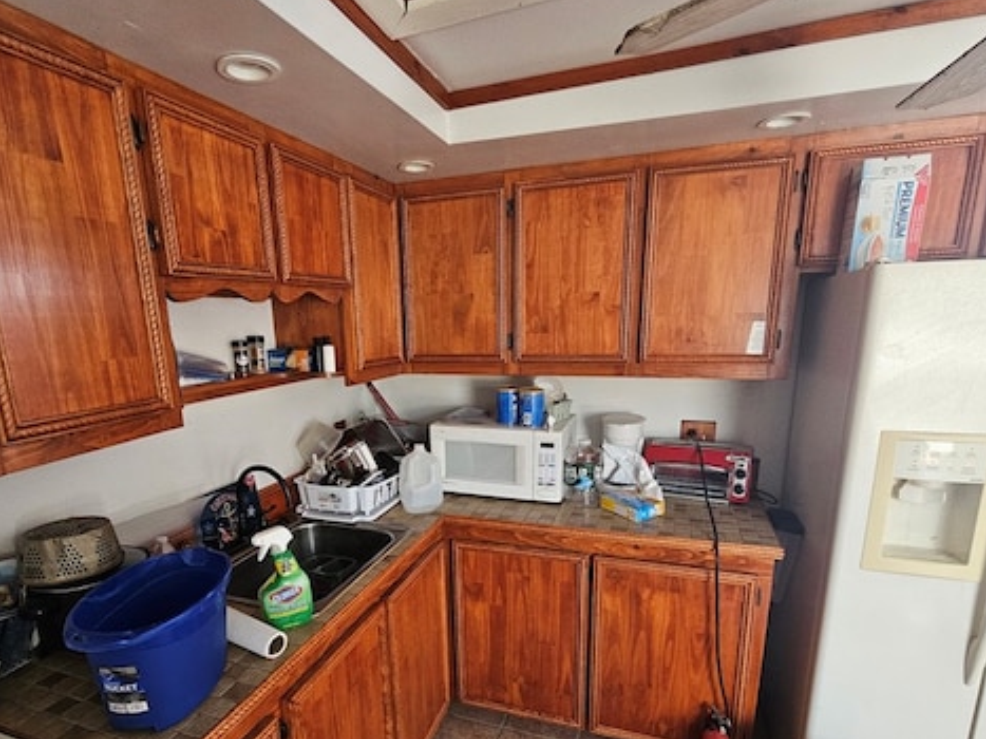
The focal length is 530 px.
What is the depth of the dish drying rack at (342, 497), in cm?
189.6
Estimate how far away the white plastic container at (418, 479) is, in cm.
205.1
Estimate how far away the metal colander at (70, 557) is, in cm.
120.4
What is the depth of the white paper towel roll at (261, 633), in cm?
122.1
